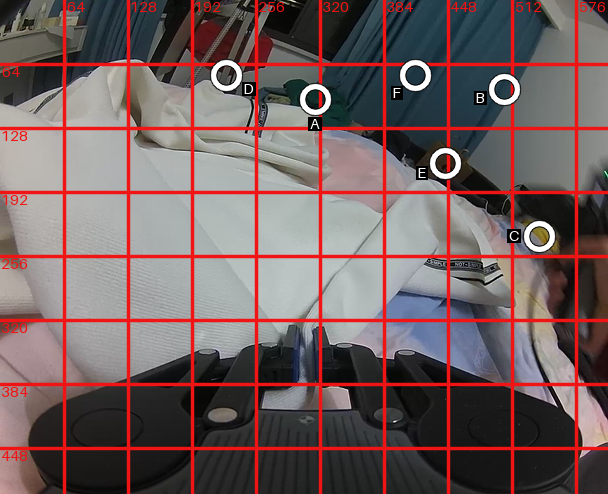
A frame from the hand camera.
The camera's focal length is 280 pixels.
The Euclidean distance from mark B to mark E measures 0.92 m.
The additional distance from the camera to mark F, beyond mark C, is 0.41 m.
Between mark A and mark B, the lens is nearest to mark A.
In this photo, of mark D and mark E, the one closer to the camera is mark D.
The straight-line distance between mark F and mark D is 1.23 m.
